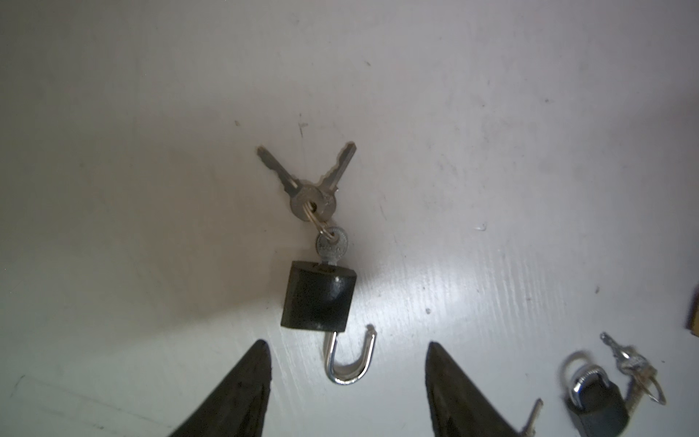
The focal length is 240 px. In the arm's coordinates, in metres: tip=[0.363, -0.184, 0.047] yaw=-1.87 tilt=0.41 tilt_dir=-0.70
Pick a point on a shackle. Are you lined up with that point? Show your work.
Shackle: pixel (350, 363)
Spot straight below the gripper: (338, 325)
Error right in the image: about 0.008 m
Error up in the image: about -0.027 m
Image right, in the arm's axes = (cos(yaw), sin(yaw)) = (cos(-1.87), sin(-1.87)) = (-0.295, -0.956)
Image up, in the arm's axes = (-sin(yaw), cos(yaw)) = (0.956, -0.295)
Move = error right * image right + error up * image up = 0.008 * (-0.295, -0.956) + (-0.027) * (0.956, -0.295) = (-0.028, 0.000) m
New position = tip + move = (0.363, -0.184) + (-0.028, 0.000) = (0.335, -0.184) m
Length of the move = sqrt((-0.028)^2 + 0.000^2) = 0.028 m
Lined up (within 0.02 m)? 0.028 >= 0.02, so no
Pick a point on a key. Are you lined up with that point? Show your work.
Key: pixel (331, 246)
Spot straight below the gripper: (338, 325)
Error right in the image: about -0.003 m
Error up in the image: about 0.036 m
Image right, in the arm's axes = (cos(yaw), sin(yaw)) = (cos(-1.87), sin(-1.87)) = (-0.295, -0.956)
Image up, in the arm's axes = (-sin(yaw), cos(yaw)) = (0.956, -0.295)
Move = error right * image right + error up * image up = -0.003 * (-0.295, -0.956) + 0.036 * (0.956, -0.295) = (0.035, -0.008) m
New position = tip + move = (0.363, -0.184) + (0.035, -0.008) = (0.398, -0.192) m
Length of the move = sqrt(0.035^2 + (-0.008)^2) = 0.036 m
Lined up (within 0.02 m)? 0.036 >= 0.02, so no
